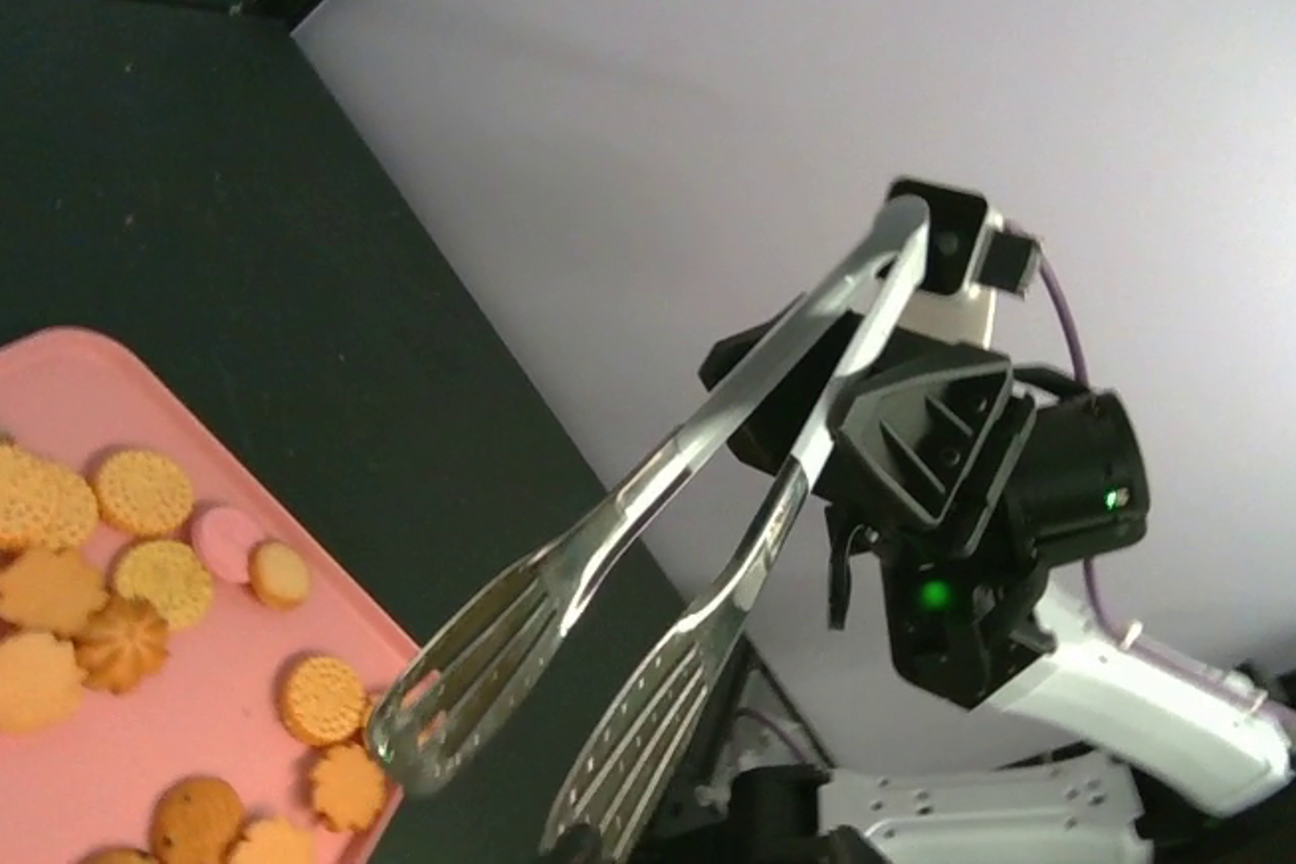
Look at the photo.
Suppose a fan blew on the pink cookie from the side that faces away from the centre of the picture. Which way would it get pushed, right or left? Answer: Right
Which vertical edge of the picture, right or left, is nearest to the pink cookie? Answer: Left
